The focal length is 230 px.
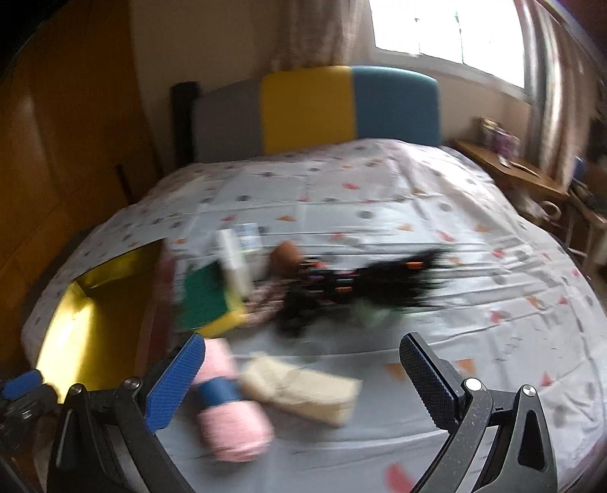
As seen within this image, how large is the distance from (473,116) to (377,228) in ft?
3.927

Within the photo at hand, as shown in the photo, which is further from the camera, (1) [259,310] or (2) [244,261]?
(2) [244,261]

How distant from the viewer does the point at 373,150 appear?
0.645m

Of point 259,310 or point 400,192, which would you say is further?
point 400,192

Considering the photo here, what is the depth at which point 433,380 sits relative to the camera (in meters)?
0.071

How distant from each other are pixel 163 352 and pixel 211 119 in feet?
3.415

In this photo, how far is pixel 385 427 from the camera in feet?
0.546

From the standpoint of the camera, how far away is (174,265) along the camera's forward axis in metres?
0.349

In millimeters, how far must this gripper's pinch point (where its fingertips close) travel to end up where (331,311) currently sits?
152

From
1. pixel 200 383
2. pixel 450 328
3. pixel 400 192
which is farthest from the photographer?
pixel 400 192

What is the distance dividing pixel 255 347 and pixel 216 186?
0.510 meters

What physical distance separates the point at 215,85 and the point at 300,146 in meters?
0.679

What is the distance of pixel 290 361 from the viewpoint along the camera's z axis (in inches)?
9.11

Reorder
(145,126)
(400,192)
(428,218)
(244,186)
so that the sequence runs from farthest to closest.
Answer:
(145,126) → (244,186) → (400,192) → (428,218)

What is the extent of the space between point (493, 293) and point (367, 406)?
0.248 metres

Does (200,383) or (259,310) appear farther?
(259,310)

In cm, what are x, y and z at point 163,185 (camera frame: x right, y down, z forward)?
(-55.2, -32.0, 77.7)

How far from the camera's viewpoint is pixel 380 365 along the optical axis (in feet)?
0.712

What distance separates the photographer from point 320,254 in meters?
0.354

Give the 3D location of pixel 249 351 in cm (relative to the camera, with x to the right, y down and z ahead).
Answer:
(-5.7, 9.5, 24.1)

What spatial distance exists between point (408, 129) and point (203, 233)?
33.39 inches

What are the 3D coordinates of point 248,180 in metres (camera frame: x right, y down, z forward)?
(-0.146, -0.232, 0.598)

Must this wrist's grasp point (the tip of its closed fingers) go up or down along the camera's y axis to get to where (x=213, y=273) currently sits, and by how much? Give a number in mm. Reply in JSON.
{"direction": "up", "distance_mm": 26}

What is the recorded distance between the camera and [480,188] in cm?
43.8

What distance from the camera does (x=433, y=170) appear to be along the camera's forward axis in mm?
473

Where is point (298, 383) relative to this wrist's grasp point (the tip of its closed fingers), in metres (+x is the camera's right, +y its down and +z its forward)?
(-0.004, 0.071, 0.063)

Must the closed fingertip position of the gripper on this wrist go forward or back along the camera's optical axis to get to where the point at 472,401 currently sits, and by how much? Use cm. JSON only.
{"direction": "back", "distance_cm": 7.9}
